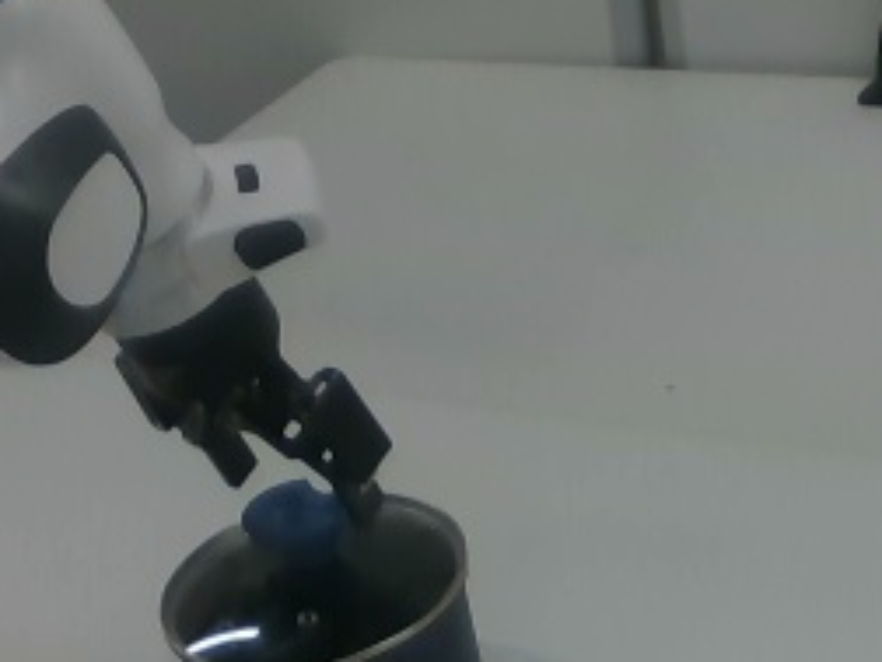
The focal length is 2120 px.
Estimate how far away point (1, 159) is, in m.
0.863
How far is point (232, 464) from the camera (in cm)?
116.0
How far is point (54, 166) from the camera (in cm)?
87.1
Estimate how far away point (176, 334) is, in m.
1.008
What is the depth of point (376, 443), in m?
1.072
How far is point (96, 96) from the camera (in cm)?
90.7
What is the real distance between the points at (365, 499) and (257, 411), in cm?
7.5
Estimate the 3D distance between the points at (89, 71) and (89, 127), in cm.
2.7
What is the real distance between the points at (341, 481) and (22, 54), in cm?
28.9
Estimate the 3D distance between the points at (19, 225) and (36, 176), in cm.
2.4
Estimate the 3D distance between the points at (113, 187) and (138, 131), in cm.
4.8
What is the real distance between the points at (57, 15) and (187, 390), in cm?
20.9
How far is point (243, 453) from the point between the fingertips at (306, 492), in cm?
4.6
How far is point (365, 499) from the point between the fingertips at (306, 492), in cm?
5.9
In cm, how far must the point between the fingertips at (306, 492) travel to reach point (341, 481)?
7.0
